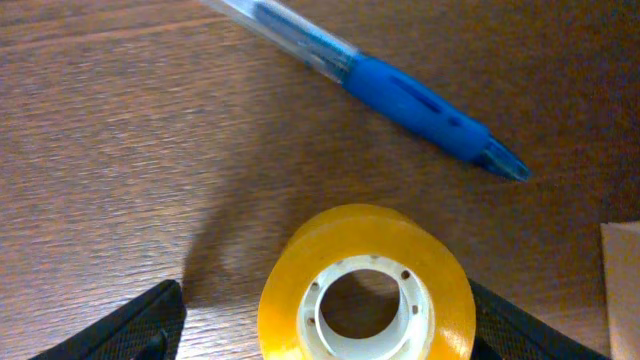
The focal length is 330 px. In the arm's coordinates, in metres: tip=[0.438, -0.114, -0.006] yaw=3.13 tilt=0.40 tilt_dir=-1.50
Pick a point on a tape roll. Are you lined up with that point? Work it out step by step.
Tape roll: pixel (356, 238)
Where the gripper would land: (317, 295)
Error right in the image ≈ 0.010 m
Error up in the image ≈ 0.022 m
Image right, in the arm's axes = (cos(yaw), sin(yaw)) = (cos(3.13), sin(3.13)) = (-1.000, 0.012)
Image up, in the arm's axes = (-sin(yaw), cos(yaw)) = (-0.012, -1.000)
Move = error right × image right + error up × image up = 0.010 × (-1.000, 0.012) + 0.022 × (-0.012, -1.000) = (-0.010, -0.022) m
Target = tip + move = (0.438, -0.114) + (-0.010, -0.022) = (0.428, -0.136) m
Distance to move = √((-0.010)² + (-0.022)²) = 0.024 m
Lined up (within 0.02 m)? 0.024 ≥ 0.02, so no
